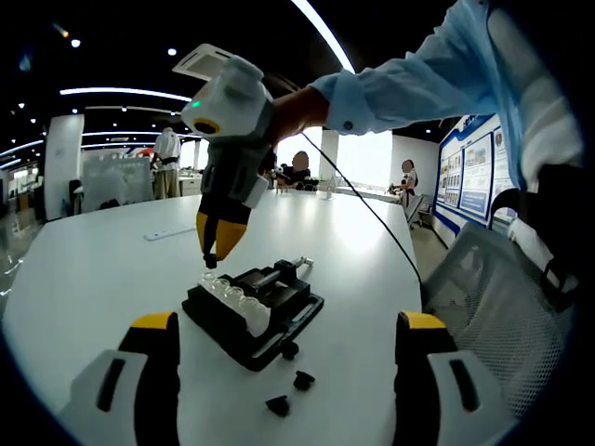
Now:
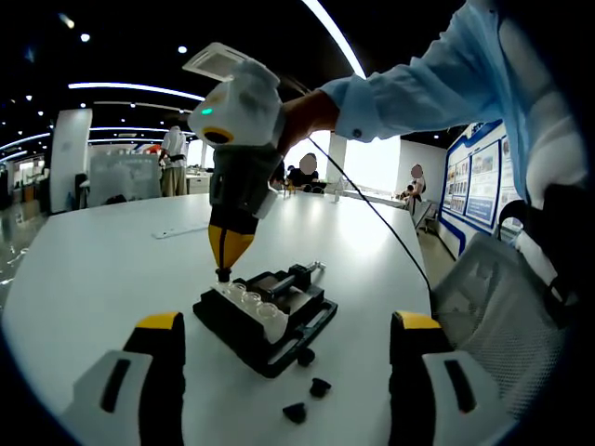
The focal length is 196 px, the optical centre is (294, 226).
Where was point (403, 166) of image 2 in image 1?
[396, 162]
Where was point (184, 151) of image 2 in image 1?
[176, 154]
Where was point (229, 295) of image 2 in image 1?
[213, 290]
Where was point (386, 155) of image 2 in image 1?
[378, 151]
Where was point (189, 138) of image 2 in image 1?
[181, 140]
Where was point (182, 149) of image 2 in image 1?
[174, 151]
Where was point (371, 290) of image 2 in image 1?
[360, 284]
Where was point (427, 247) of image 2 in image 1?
[421, 241]
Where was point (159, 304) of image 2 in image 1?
[151, 304]
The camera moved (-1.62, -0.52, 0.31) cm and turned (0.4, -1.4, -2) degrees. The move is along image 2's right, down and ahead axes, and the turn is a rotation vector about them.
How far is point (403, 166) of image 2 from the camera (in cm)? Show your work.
Match in image 1: (396, 162)
Lens distortion: too large to triangulate
Depth ≈ 451.3 cm
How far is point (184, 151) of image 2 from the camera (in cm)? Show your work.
Match in image 1: (176, 154)
Lens distortion: too large to triangulate
Depth ≈ 243.0 cm
